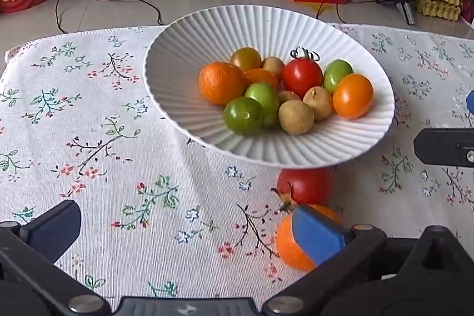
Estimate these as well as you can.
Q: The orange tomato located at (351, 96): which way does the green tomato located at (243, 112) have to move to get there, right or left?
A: right
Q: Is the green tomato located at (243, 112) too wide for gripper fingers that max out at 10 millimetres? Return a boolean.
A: true
